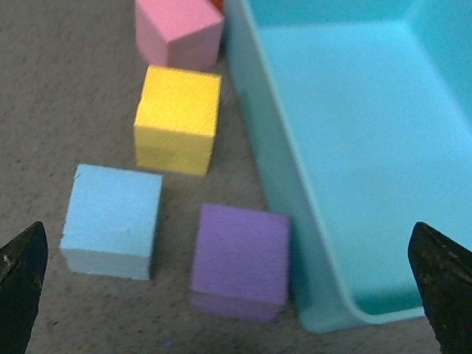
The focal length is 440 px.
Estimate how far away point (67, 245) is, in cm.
27.2
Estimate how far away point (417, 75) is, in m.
0.450
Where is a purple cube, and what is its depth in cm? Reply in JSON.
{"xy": [241, 260], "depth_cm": 27.3}
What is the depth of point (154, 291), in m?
0.317
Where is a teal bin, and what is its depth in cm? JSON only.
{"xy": [384, 55], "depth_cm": 46.3}
